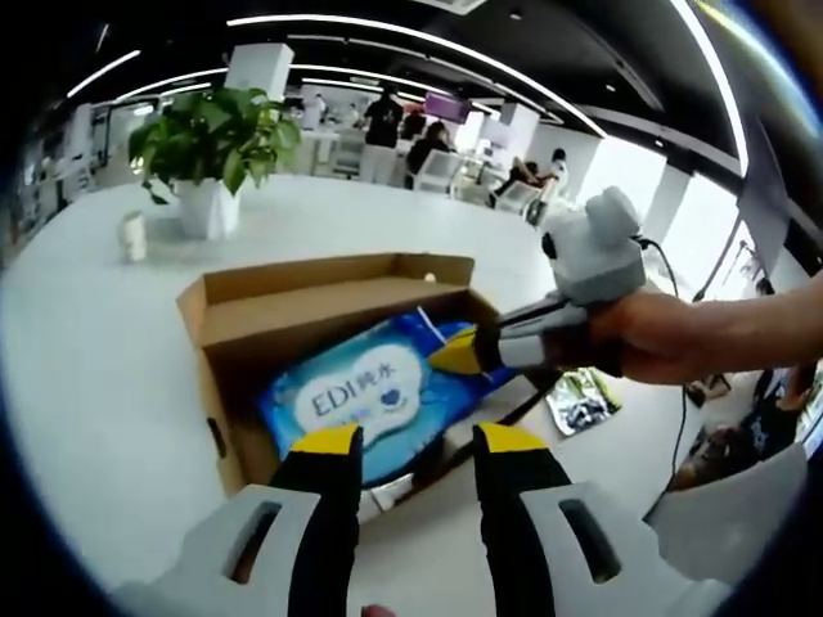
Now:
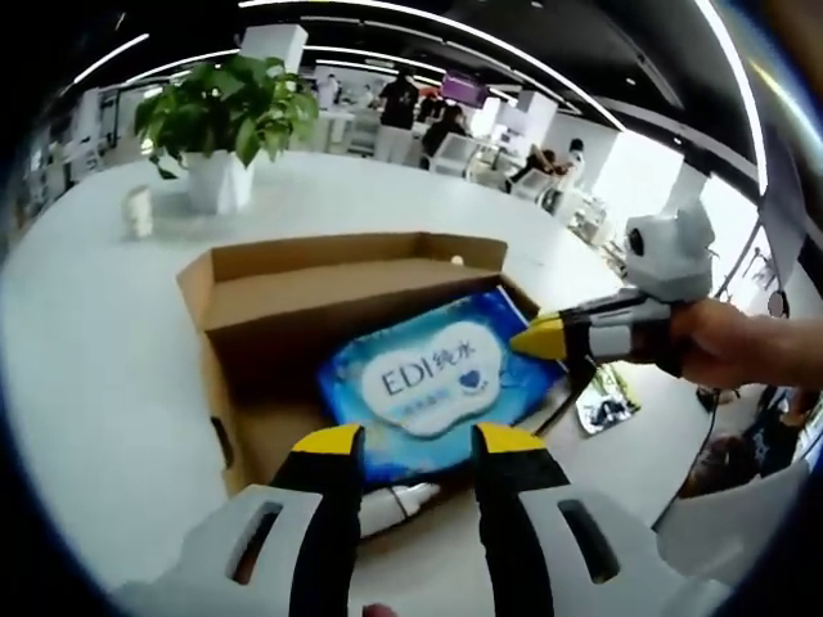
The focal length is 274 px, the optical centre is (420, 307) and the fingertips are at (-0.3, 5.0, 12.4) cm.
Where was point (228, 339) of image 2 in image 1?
[221, 354]
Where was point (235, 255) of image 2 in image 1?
[226, 279]
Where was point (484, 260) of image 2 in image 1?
[453, 276]
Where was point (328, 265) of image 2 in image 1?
[311, 287]
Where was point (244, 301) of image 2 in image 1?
[235, 321]
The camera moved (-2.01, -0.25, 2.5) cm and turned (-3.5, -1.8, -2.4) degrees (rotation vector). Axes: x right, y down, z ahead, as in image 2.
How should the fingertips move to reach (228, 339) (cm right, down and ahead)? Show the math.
Match in image 1: (221, 354)
Lens distortion: too large to triangulate
Depth ≈ 14.9 cm
Right of the camera ≈ -12.9 cm
Down from the camera ≈ 2.2 cm
Offset = (right, down, depth) − fingertips = (-12.9, 2.2, 14.9) − (-0.3, 5.0, 12.4) = (-12.6, -2.8, 2.5) cm
Between the fingers? no
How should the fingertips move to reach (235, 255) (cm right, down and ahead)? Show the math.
Match in image 1: (226, 279)
Lens distortion: too large to triangulate
Depth ≈ 25.0 cm
Right of the camera ≈ -20.6 cm
Down from the camera ≈ -5.9 cm
Offset = (right, down, depth) − fingertips = (-20.6, -5.9, 25.0) − (-0.3, 5.0, 12.4) = (-20.3, -10.9, 12.6) cm
Between the fingers? no
